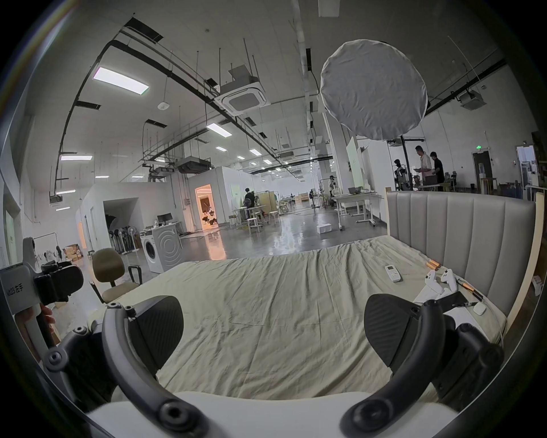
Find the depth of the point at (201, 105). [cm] 474.9 centimetres.
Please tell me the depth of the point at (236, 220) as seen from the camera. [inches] 273.4 inches.
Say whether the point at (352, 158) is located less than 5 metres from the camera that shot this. Yes.
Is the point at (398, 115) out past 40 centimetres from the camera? Yes.
